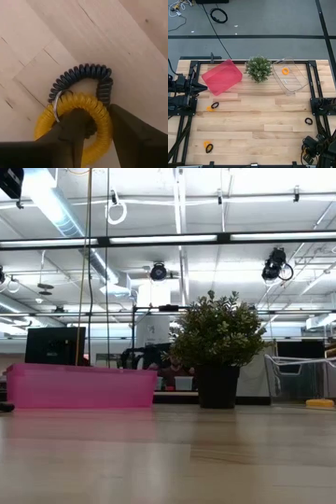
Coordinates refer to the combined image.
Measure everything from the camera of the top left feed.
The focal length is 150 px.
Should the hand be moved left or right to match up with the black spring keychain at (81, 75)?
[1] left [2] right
1
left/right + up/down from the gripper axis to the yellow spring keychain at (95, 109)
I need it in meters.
Left 0.003 m; up 0.007 m
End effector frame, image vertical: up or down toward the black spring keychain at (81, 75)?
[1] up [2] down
1
